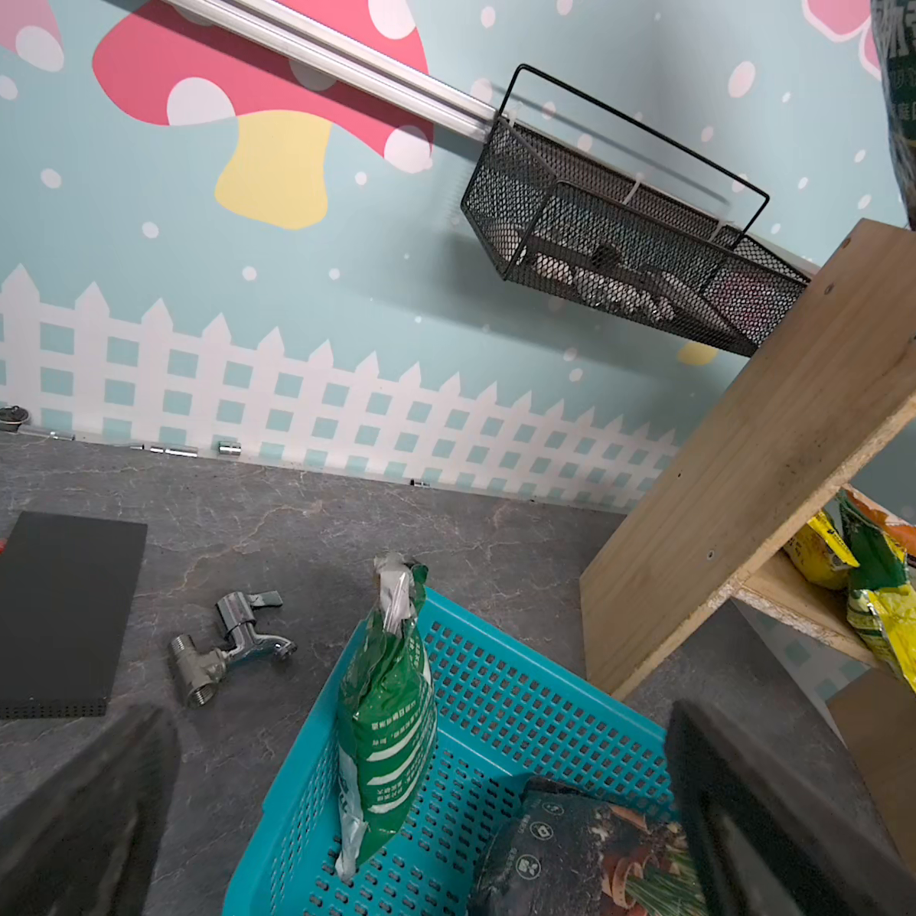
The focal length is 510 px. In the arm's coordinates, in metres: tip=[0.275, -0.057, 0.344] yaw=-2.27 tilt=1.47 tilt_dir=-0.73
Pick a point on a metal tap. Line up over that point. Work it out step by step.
Metal tap: at (229, 644)
Spot straight below the gripper: below the picture
Gap right in the picture: about -0.054 m
Gap up in the picture: about 0.237 m
Picture right, in the arm's axes = (cos(yaw), sin(yaw)) = (cos(-2.27), sin(-2.27)) = (-0.644, -0.765)
Picture up, in the arm's axes = (-sin(yaw), cos(yaw)) = (0.765, -0.644)
Move = gap right * picture right + gap up * picture up = -0.054 * (-0.644, -0.765) + 0.237 * (0.765, -0.644) = (0.216, -0.111) m
Target = tip + move = (0.275, -0.057) + (0.216, -0.111) = (0.491, -0.168) m
Length of the move = sqrt(0.216^2 + (-0.111)^2) = 0.243 m
Lined up before moving (within 0.02 m)? 0.243 >= 0.02, so no
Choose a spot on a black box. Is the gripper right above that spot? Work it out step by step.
Black box: at (45, 621)
Spot straight below the gripper: below the picture
Gap right in the picture: about -0.186 m
Gap up in the picture: about 0.204 m
Picture right, in the arm's axes = (cos(yaw), sin(yaw)) = (cos(-2.27), sin(-2.27)) = (-0.644, -0.765)
Picture up, in the arm's axes = (-sin(yaw), cos(yaw)) = (0.765, -0.644)
Move = gap right * picture right + gap up * picture up = -0.186 * (-0.644, -0.765) + 0.204 * (0.765, -0.644) = (0.276, 0.011) m
Target = tip + move = (0.275, -0.057) + (0.276, 0.011) = (0.551, -0.046) m
Length of the move = sqrt(0.276^2 + 0.011^2) = 0.276 m
Lined up (within 0.02 m)? 0.276 >= 0.02, so no
